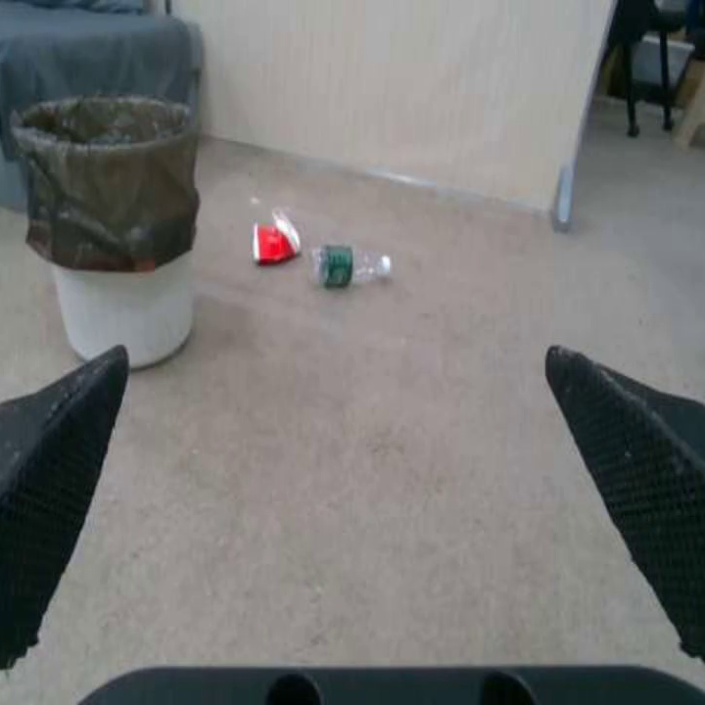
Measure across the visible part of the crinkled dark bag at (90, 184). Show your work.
Physical size ≈ 20.7 cm
Edges: (27, 186), (192, 182)
Size in pixels = √((192 - 27)² + (186 - 182)²) = 165 px
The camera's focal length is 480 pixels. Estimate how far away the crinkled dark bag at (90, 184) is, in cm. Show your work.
Distance = focal length · physical size / size in pixels = 480 · 20.7 / 165 = 60.2 cm
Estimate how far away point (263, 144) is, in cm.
165.6
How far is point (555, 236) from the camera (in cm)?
124.7
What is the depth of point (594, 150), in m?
2.116
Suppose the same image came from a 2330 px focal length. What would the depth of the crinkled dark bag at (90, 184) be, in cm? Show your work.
Distance = focal length · physical size / size in pixels = 2330 · 20.7 / 165 = 292.3 cm
